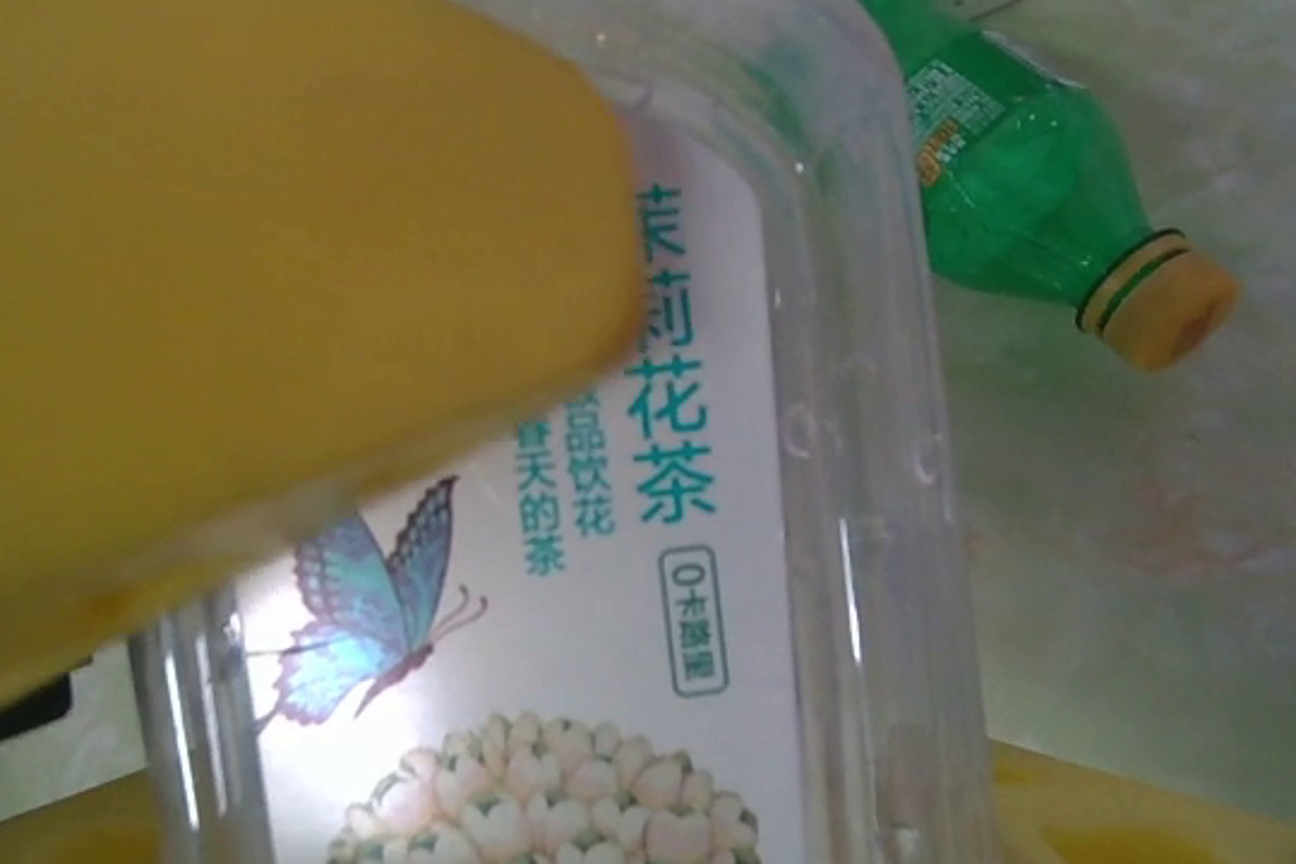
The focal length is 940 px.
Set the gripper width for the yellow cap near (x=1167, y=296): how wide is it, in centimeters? 2.8 cm.
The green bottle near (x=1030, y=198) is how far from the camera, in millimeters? 234 mm.
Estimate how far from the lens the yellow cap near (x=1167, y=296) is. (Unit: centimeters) 21.8 cm.
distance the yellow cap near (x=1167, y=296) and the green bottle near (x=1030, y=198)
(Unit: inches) 1.6 in.
